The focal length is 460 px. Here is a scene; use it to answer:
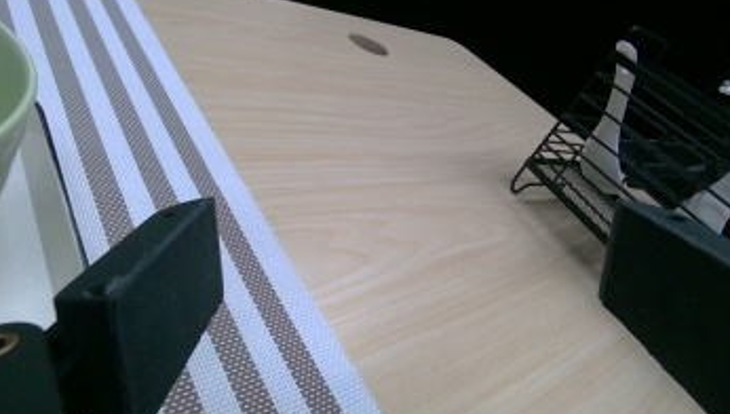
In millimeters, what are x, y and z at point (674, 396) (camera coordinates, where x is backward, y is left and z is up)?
(-263, -178, -109)

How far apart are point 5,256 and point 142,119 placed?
4.38 inches

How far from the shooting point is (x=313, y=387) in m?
0.175

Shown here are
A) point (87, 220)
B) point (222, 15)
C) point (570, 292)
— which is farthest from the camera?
point (222, 15)

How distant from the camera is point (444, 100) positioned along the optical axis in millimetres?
483

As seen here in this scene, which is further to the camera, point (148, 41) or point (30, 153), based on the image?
point (148, 41)

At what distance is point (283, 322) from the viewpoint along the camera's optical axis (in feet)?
0.630

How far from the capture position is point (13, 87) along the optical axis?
0.139 meters

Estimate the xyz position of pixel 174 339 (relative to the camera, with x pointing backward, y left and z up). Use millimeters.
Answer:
(-76, 31, -22)

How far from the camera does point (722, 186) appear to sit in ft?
0.854

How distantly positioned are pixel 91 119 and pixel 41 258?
0.096 meters

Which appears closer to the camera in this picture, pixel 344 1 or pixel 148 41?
pixel 148 41

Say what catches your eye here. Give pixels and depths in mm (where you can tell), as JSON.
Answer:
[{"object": "striped placemat", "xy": [123, 138], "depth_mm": 233}, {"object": "black wire basket", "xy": [581, 148]}]

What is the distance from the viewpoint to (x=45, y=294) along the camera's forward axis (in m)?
0.157

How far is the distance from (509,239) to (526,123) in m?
0.267

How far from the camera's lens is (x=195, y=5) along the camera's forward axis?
1.306 feet

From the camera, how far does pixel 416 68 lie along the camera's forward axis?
20.63 inches

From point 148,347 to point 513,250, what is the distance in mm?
275
